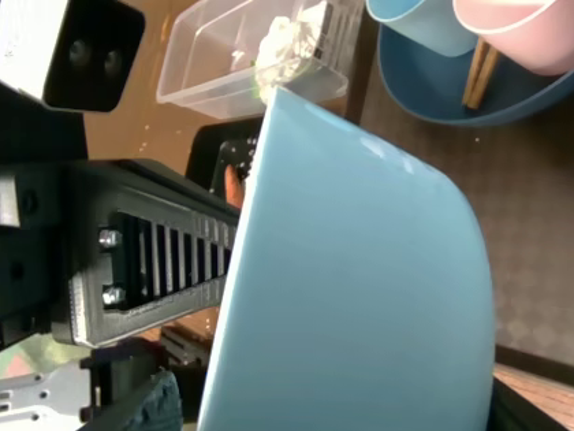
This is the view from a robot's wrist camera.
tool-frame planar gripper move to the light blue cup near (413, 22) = right: 72 millimetres, up: 84 millimetres
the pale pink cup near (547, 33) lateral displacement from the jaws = right: 136 millimetres
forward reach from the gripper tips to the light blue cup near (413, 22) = 283 millimetres
